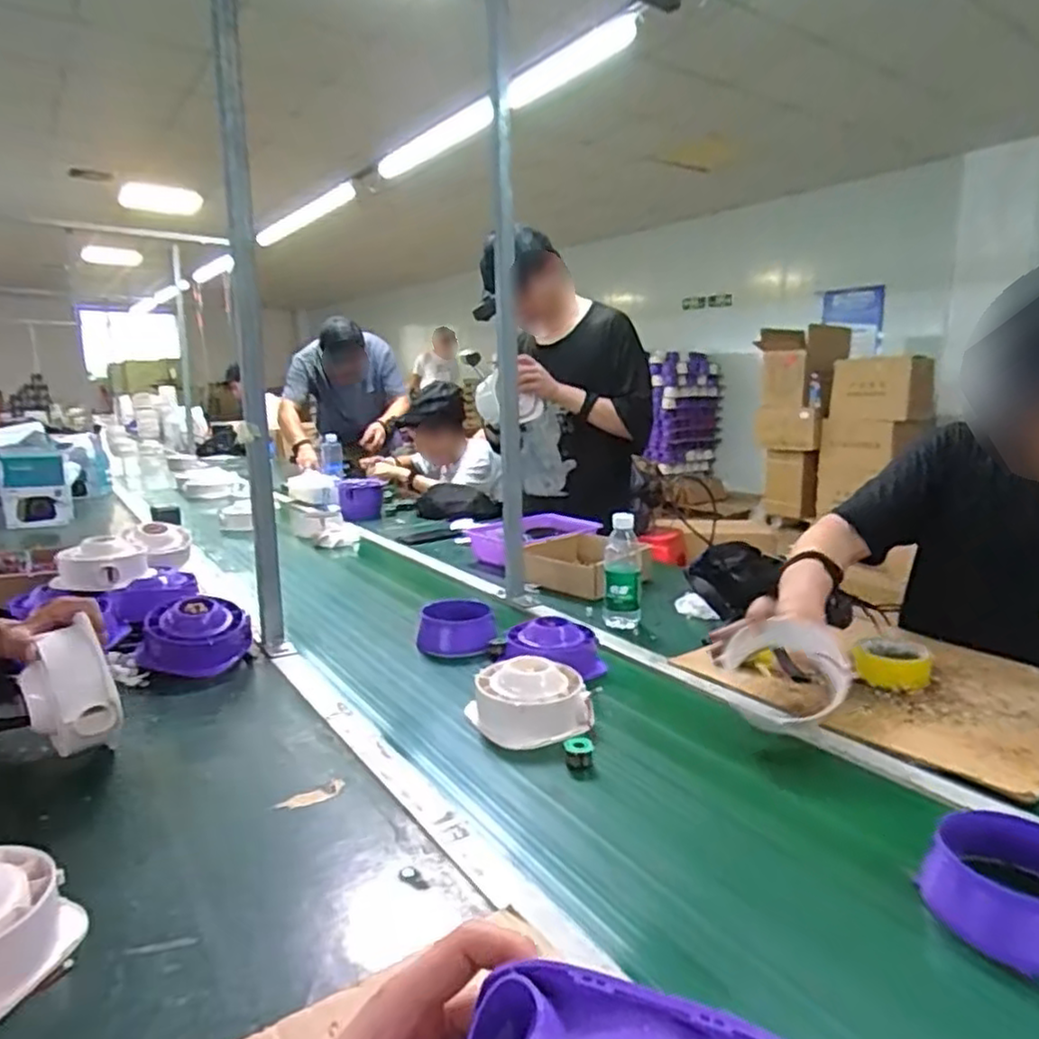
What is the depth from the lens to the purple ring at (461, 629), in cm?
114.0
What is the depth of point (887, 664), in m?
0.968
